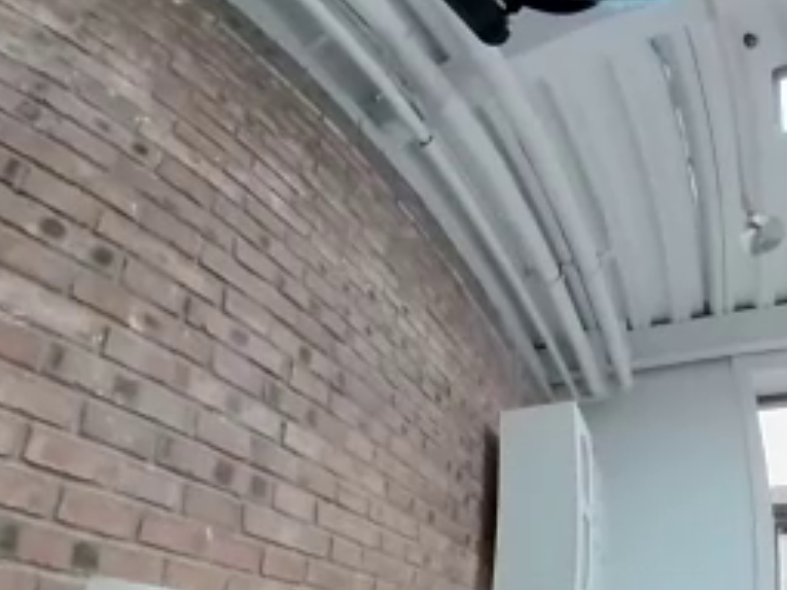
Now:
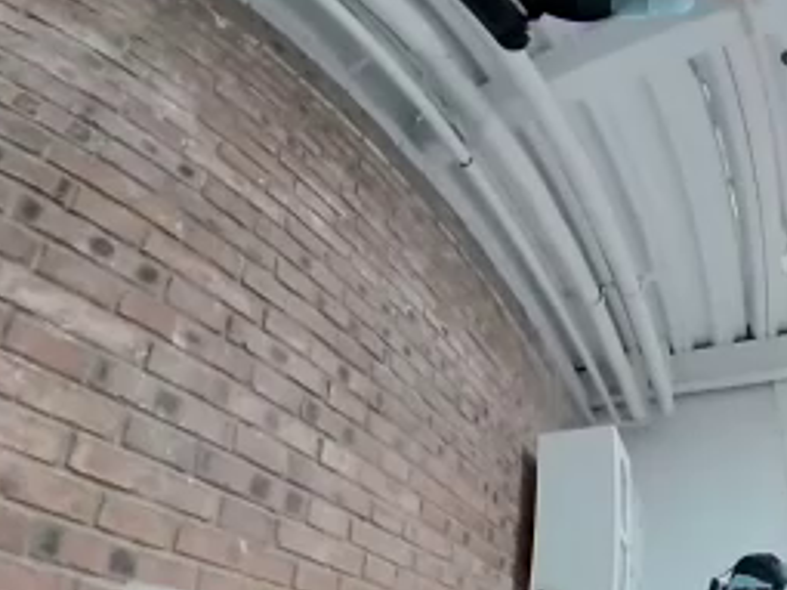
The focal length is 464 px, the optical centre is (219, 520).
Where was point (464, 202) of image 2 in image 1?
[423, 180]
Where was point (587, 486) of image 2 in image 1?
[549, 462]
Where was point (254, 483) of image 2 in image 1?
[217, 469]
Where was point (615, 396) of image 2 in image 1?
[574, 373]
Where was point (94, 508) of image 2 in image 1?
[52, 501]
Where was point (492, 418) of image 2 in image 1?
[454, 397]
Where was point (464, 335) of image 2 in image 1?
[424, 314]
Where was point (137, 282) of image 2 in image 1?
[91, 265]
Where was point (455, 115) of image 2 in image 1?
[415, 94]
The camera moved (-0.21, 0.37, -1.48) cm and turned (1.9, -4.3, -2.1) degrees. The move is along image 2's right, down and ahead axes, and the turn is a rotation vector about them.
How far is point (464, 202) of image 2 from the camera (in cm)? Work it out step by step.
Same point in image 1: (423, 180)
Lens distortion: too large to triangulate
Depth ≈ 137.4 cm
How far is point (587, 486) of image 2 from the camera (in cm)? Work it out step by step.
Same point in image 1: (549, 462)
Lens distortion: too large to triangulate
Depth ≈ 129.0 cm
